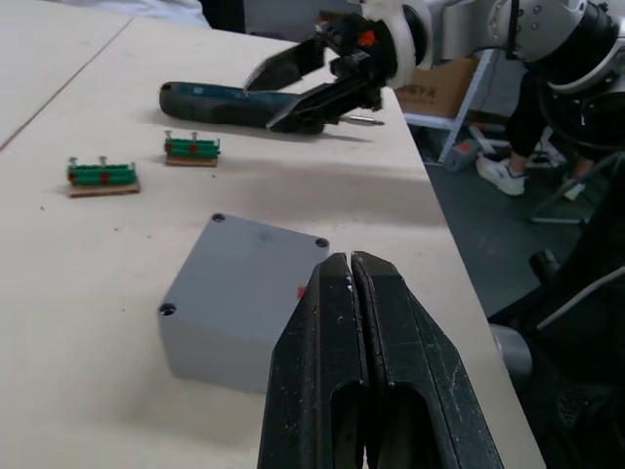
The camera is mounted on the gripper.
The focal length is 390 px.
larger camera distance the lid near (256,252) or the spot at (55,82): spot at (55,82)
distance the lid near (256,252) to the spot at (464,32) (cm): 23.4
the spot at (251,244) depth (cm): 21.3
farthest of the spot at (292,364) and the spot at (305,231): spot at (305,231)
